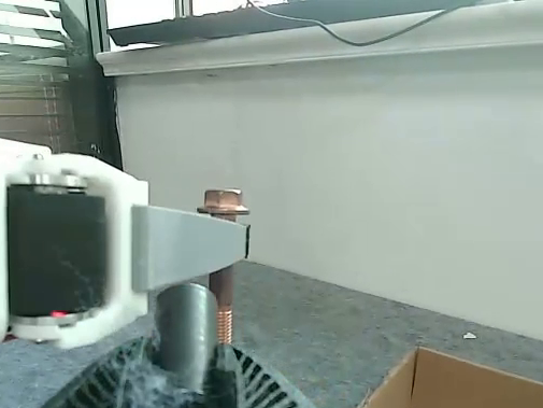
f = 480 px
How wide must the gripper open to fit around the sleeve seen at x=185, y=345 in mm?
about 14 mm
